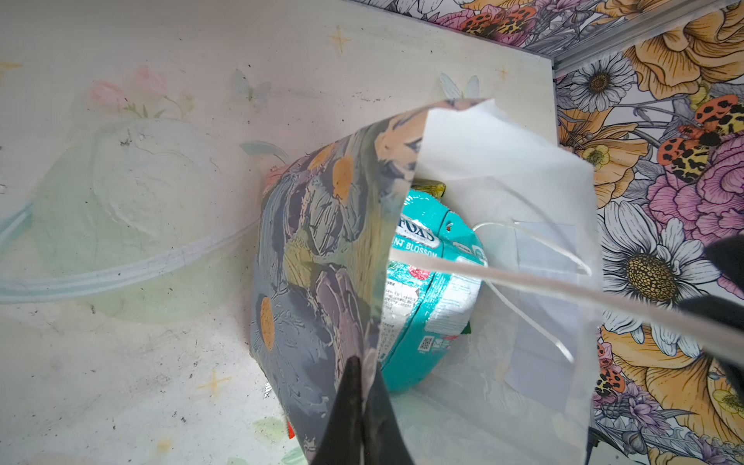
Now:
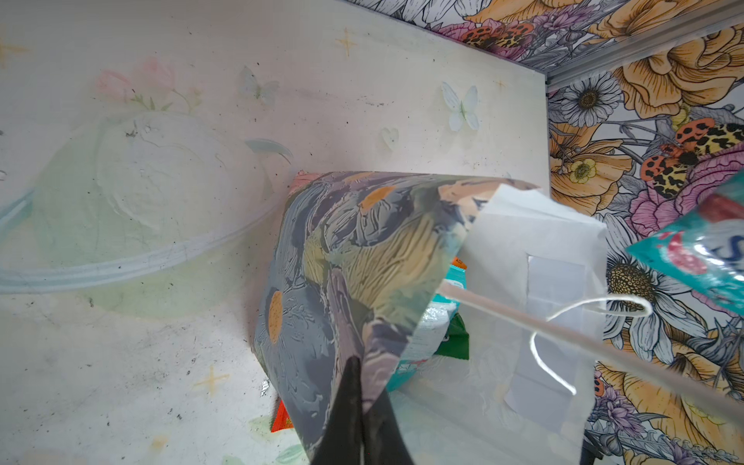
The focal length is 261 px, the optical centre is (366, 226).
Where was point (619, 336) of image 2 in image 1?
[639, 329]
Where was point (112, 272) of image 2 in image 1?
[112, 279]
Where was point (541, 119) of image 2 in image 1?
[549, 106]
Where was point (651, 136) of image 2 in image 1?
[668, 118]
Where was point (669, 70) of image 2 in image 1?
[686, 46]
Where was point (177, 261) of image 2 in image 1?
[176, 266]
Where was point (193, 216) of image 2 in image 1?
[190, 221]
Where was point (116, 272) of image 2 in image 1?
[116, 279]
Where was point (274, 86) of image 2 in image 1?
[266, 87]
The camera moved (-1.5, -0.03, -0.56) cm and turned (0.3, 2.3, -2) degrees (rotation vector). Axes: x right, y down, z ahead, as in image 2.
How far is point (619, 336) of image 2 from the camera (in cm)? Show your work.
Same point in image 1: (639, 329)
Lens distortion: small
Corrected for the turn = (639, 329) rotated by (-0.3, -2.3, 2) degrees = (615, 335)
Disparity in x = 615 - 619 = -4 px, too small to triangulate
Depth by eye ≈ 68.8 cm
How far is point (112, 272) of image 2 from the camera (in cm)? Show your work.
Same point in image 1: (112, 279)
Lens distortion: small
Corrected for the turn = (112, 279) rotated by (-0.3, -2.3, 2) degrees = (89, 273)
Disparity in x = 89 - 112 = -23 px
Pixels from centre = 89 - 366 = -277 px
Depth = (focal length * move right - pixels from centre * move ahead) / disparity = (261 * (-1.5) - (-277) * (-0.56)) / (-23) = (-391.5 - 155.12) / (-23) = -546.62 / (-23) = 23.8 cm
